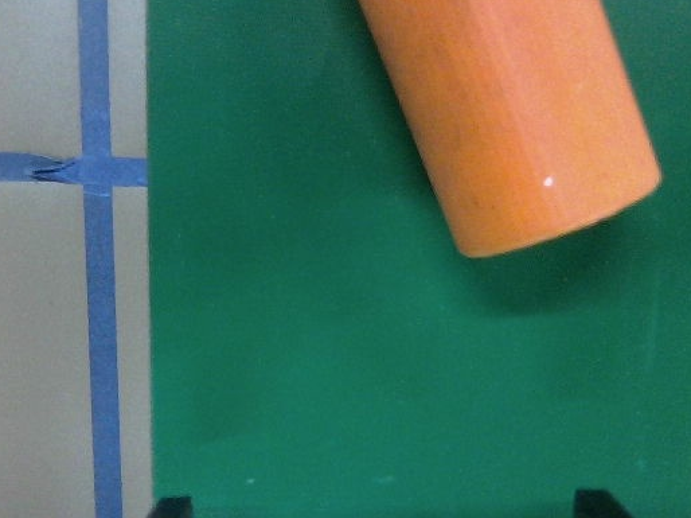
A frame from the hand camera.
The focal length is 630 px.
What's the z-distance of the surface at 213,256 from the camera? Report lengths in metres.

about 0.157 metres

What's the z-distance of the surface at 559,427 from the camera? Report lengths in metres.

about 0.167 metres

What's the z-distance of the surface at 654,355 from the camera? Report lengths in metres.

about 0.166 metres

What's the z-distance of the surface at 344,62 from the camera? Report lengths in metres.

about 0.155 metres

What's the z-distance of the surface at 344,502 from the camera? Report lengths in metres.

about 0.166 metres

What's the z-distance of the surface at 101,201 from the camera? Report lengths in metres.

about 0.219 metres

